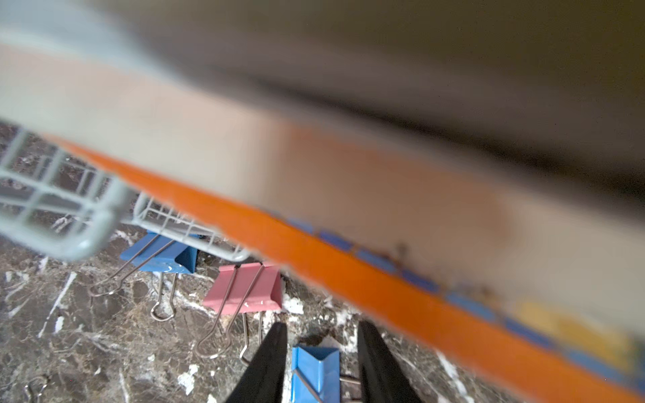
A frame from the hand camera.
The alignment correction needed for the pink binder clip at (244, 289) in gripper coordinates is 6 cm left and 4 cm down.
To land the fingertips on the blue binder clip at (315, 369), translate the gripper 0 cm left, 8 cm down and 3 cm forward.
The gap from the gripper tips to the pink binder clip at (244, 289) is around 9 cm.
